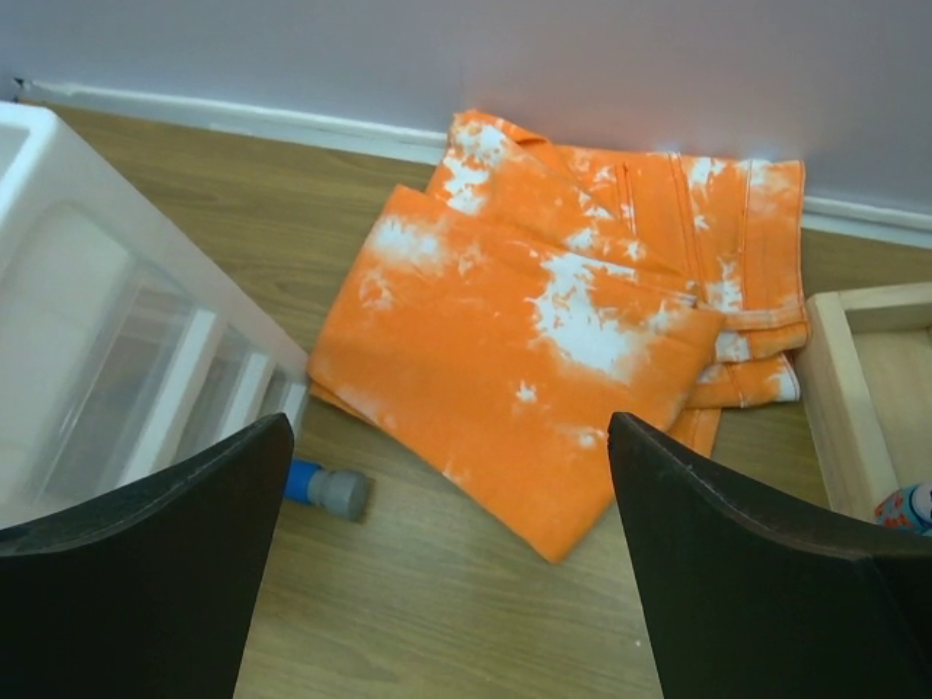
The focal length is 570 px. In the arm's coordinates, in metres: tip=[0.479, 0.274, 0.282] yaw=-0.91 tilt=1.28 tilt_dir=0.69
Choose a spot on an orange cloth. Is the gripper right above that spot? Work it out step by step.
Orange cloth: at (561, 287)
Where the gripper would land: (501, 533)
Error right in the image ≈ 0.050 m
Error up in the image ≈ 0.161 m
Image right, in the arm's axes = (cos(yaw), sin(yaw)) = (cos(-0.91), sin(-0.91)) = (0.614, -0.790)
Image up, in the arm's axes = (-sin(yaw), cos(yaw)) = (0.790, 0.614)
Move = error right × image right + error up × image up = 0.050 × (0.614, -0.790) + 0.161 × (0.790, 0.614) = (0.158, 0.059) m
Target = tip + move = (0.479, 0.274) + (0.158, 0.059) = (0.637, 0.333) m
Distance to move = √(0.158² + 0.059²) = 0.169 m
Lined up (within 0.02 m)? 0.169 ≥ 0.02, so no
